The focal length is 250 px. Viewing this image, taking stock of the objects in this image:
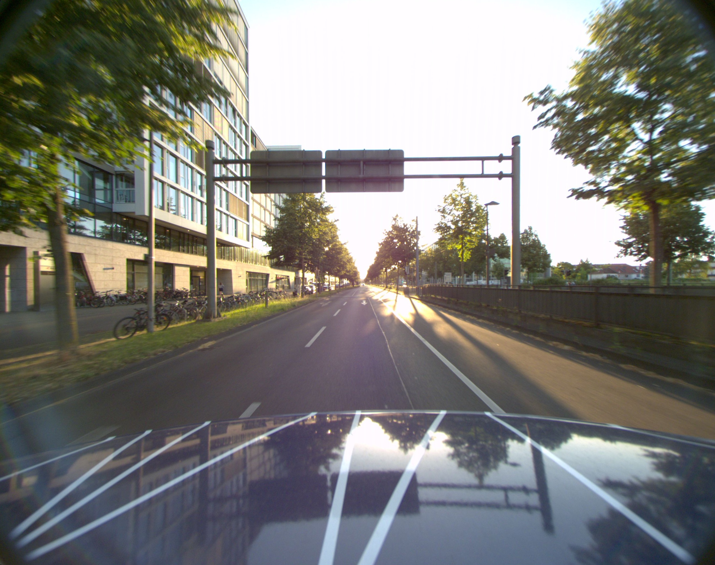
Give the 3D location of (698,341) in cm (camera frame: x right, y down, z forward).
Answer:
(534, 87, 395)

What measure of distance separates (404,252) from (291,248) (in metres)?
14.1

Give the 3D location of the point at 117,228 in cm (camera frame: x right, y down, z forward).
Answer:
(-1883, -441, 1956)

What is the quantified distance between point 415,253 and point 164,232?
2676 cm

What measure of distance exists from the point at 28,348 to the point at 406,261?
31509 millimetres

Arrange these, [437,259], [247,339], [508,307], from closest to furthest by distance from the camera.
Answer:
[247,339]
[508,307]
[437,259]

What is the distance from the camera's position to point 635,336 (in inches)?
193

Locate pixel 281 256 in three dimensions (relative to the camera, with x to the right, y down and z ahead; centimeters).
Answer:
(-759, -280, 2457)

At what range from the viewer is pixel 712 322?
3.80 meters

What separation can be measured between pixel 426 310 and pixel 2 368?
48.6 feet

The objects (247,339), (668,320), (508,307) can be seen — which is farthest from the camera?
(508,307)

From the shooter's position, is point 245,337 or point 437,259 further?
point 437,259

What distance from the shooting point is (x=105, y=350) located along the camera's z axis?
20.6ft

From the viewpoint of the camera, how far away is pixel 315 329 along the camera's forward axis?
954 cm

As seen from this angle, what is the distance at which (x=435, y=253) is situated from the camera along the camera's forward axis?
53140 mm

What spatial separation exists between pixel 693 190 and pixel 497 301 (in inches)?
244

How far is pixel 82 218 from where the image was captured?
5.96 metres

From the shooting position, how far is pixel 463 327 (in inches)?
357

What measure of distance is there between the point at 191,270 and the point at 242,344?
2927 cm

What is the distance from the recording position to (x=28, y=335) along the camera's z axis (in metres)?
8.98

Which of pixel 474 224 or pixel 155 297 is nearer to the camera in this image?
pixel 474 224

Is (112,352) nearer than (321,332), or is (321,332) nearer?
(112,352)

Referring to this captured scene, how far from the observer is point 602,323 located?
5.53 m
